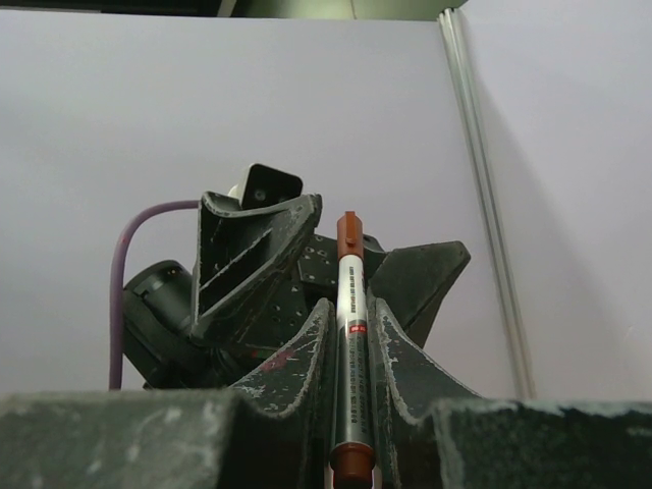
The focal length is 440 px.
1. 100 centimetres: is point (134, 111) farther than that from the camera?
no
2. From where this photo was taken, how far away is point (543, 267) in cm? Roughly is fine.
Point (543, 267) sits about 87 centimetres away.
3. How far is point (543, 267) located from point (191, 38) in cm? Roughly is fine.
I get 79 centimetres.
4. How far is point (134, 111) from point (616, 315) in cm? Roughly is fine.
I get 89 centimetres.
